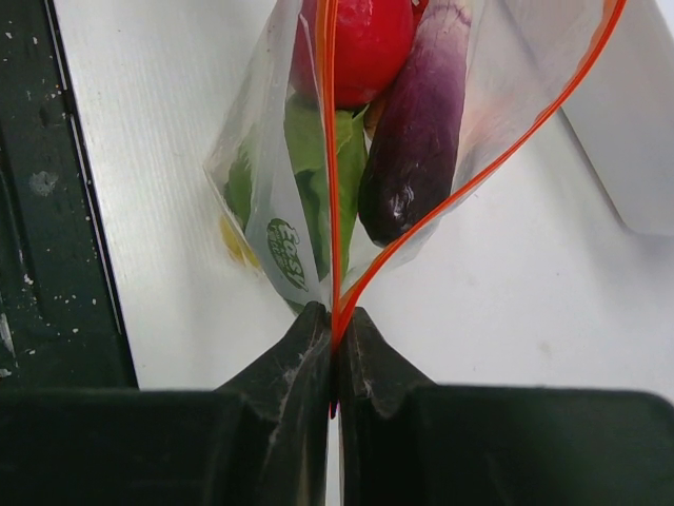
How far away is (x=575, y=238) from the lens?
1.454ft

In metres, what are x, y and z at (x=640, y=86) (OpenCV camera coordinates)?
(0.233, -0.127, 0.340)

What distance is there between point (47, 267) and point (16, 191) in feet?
0.179

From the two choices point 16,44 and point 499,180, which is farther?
point 499,180

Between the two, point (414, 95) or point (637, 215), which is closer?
point (414, 95)

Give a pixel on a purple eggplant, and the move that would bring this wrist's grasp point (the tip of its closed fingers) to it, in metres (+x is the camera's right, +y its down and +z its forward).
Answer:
[418,127], offset (0.037, -0.074, 0.052)

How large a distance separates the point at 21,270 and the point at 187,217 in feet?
0.372

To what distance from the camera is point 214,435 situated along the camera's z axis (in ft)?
0.103

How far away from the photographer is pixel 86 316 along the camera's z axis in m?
0.318

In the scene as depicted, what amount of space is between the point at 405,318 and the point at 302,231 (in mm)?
251

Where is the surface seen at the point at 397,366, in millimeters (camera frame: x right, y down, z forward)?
(12, 22, 87)

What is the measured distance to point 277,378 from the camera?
3.17 inches

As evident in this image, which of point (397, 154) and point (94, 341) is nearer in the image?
point (397, 154)

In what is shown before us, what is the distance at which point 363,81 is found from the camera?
208mm

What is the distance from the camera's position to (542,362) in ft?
1.414

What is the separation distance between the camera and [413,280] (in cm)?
39.1

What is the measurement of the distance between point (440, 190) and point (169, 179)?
0.709ft

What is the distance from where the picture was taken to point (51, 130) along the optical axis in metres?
0.312
